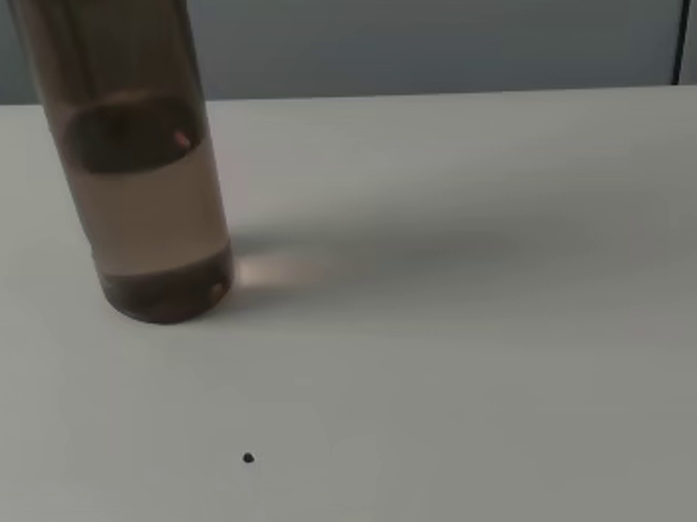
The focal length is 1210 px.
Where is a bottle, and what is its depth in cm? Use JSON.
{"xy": [104, 22], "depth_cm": 45.0}
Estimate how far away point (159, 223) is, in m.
0.521
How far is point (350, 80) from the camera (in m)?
0.794
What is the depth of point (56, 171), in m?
0.654
